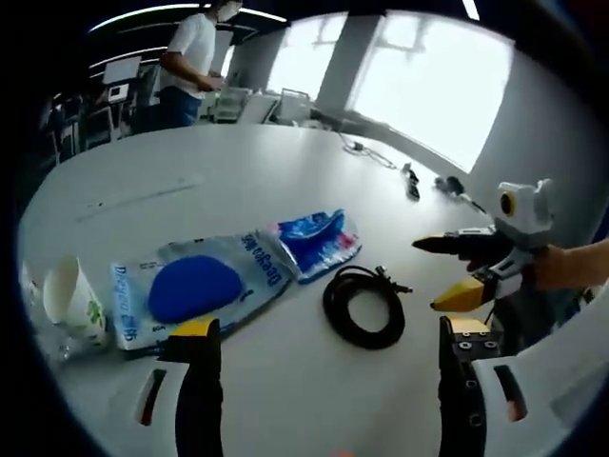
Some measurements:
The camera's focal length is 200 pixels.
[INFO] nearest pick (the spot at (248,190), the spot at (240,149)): spot at (248,190)
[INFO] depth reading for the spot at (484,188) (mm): 1516
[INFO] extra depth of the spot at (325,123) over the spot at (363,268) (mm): 1804
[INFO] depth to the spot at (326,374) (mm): 163
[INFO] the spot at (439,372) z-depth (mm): 181
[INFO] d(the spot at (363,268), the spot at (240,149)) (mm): 504
